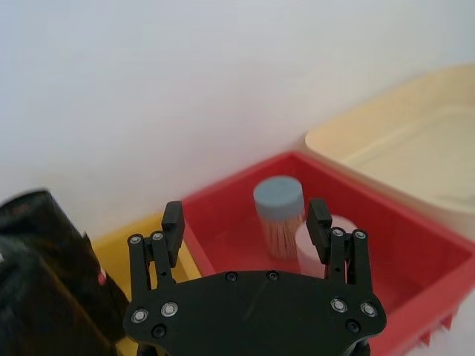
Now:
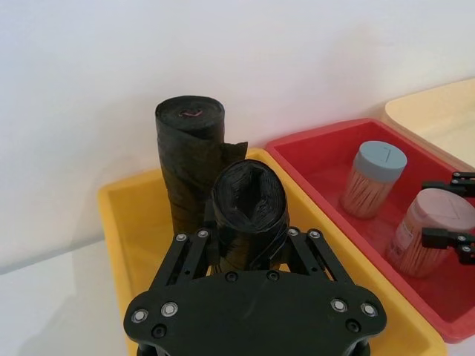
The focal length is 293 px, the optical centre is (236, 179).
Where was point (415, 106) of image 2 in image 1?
[350, 124]
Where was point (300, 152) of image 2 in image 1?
[218, 204]
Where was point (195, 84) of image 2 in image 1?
[71, 173]
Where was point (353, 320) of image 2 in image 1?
on the gripper
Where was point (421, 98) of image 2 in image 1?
[353, 114]
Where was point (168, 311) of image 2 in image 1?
on the gripper
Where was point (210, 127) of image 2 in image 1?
[23, 221]
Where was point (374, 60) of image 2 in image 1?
[269, 97]
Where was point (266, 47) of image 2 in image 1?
[130, 123]
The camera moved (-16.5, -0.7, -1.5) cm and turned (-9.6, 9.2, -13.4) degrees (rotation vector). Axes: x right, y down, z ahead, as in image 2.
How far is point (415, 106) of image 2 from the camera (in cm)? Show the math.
Match in image 1: (350, 124)
Lens distortion: small
Without the rotation = (350, 124) rotated by (9.6, -9.2, 13.4) degrees = (317, 98)
Disparity in x = 317 - 415 = -98 px
Pixels from centre = 317 - 236 = 81 px
Depth = (focal length · move right - pixels from centre · move ahead) / disparity = (293 · (-16.5) - 81 · (-1.5)) / (-98) = (-4834.5 - (-121.5)) / (-98) = -4713 / (-98) = 48.1 cm
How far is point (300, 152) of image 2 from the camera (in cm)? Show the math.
Match in image 1: (218, 204)
Lens distortion: small
Without the rotation = (218, 204) rotated by (9.6, -9.2, 13.4) degrees = (170, 145)
Disparity in x = 170 - 300 = -130 px
Pixels from centre = 170 - 236 = -66 px
Depth = (focal length · move right - pixels from centre · move ahead) / disparity = (293 · (-16.5) - (-66) · (-1.5)) / (-130) = (-4834.5 - 99) / (-130) = -4933.5 / (-130) = 38.0 cm
